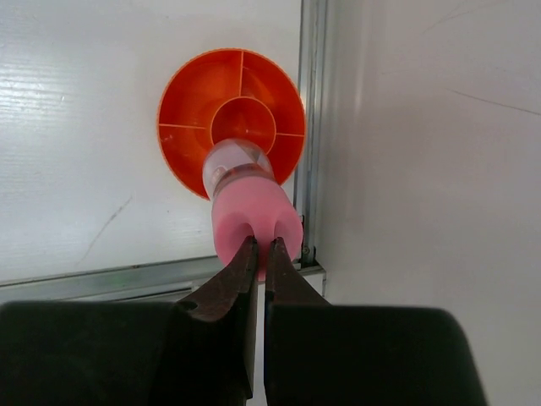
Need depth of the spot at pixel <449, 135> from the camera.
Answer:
around 28.7 centimetres
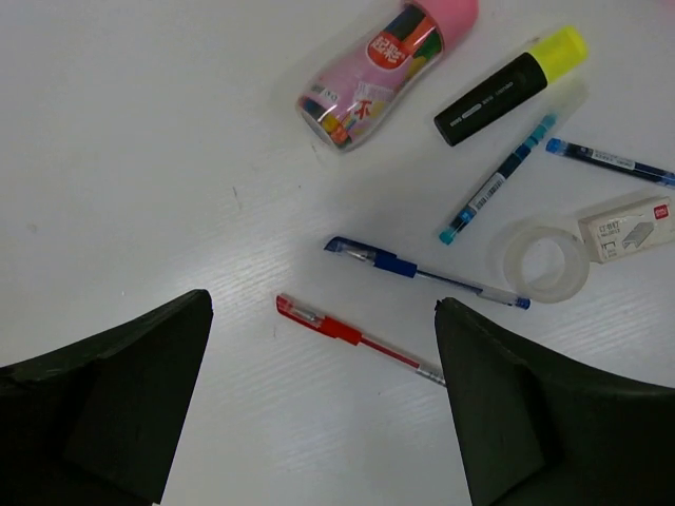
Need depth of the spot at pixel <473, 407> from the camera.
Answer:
around 10.8 centimetres
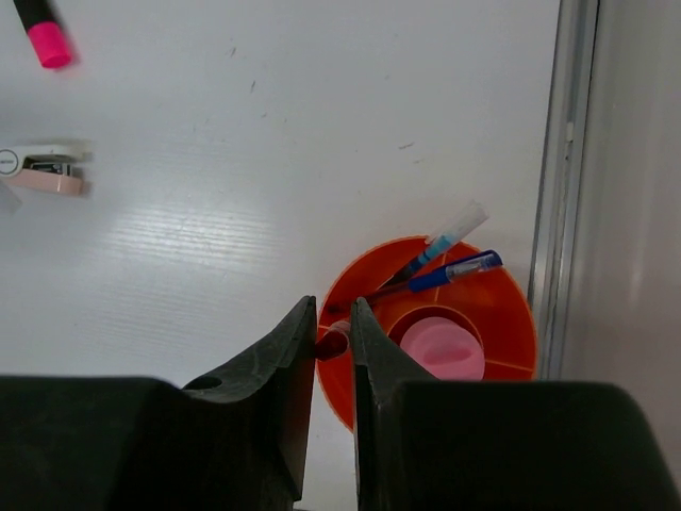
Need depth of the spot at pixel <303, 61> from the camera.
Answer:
around 37.6 centimetres
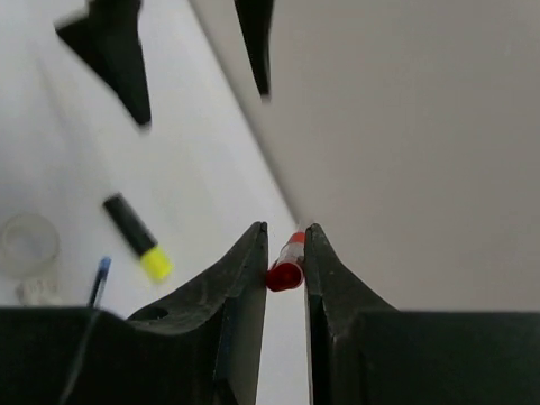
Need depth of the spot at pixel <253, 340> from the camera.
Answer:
around 10.8 centimetres
